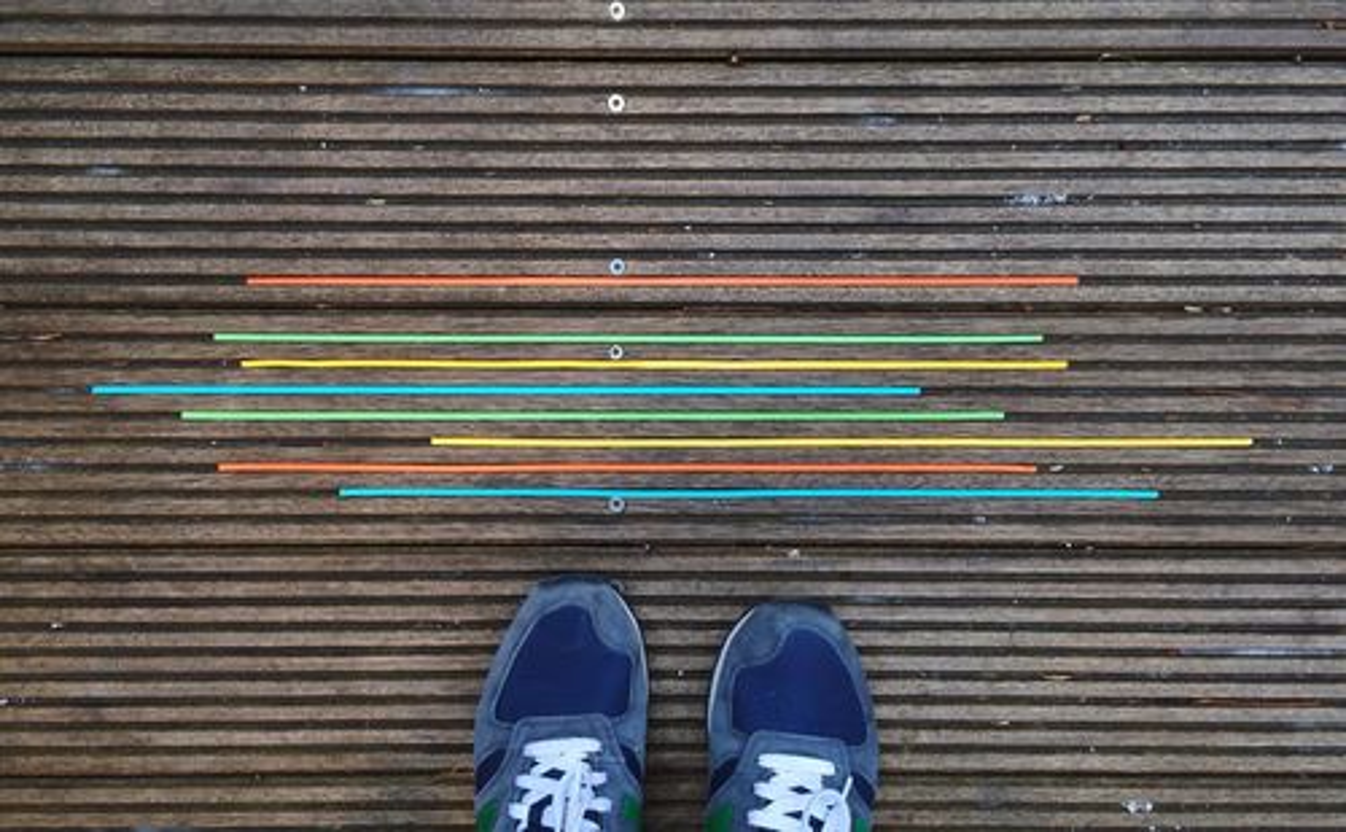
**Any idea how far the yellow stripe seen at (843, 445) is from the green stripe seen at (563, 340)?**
The distance is about 181 mm.

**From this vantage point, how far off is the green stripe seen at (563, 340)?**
I'd say 1093 mm.

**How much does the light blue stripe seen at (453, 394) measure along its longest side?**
It comes to about 492 mm.

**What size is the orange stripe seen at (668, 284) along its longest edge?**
That's around 496 mm.

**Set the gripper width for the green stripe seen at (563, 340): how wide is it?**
5 mm, roughly.

